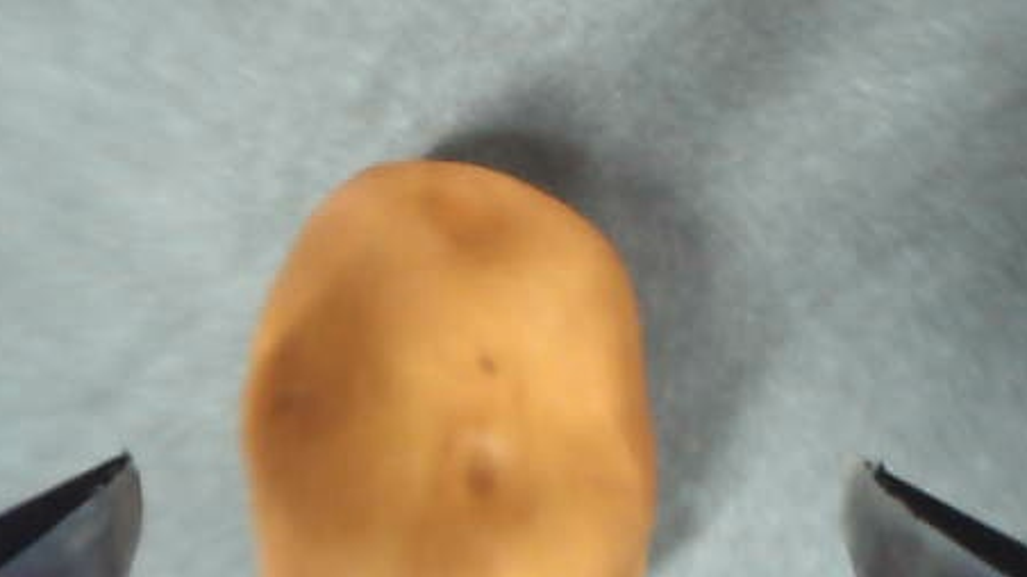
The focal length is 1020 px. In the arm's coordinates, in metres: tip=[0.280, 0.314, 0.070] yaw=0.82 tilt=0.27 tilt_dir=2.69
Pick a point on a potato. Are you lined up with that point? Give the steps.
Potato: pixel (451, 460)
Spot straight below the gripper: (511, 479)
Gap right in the image ≈ -0.008 m
Gap up in the image ≈ 0.003 m
Image right, in the arm's axes = (cos(yaw), sin(yaw)) = (cos(0.82), sin(0.82)) = (0.682, 0.731)
Image up, in the arm's axes = (-sin(yaw), cos(yaw)) = (-0.731, 0.682)
Move = gap right * image right + gap up * image up = -0.008 * (0.682, 0.731) + 0.003 * (-0.731, 0.682) = (-0.008, -0.004) m
Target = tip + move = (0.280, 0.314) + (-0.008, -0.004) = (0.272, 0.310) m
Distance to move = sqrt((-0.008)^2 + (-0.004)^2) = 0.009 m
Lined up (within 0.02 m)? 0.009 < 0.02, so yes
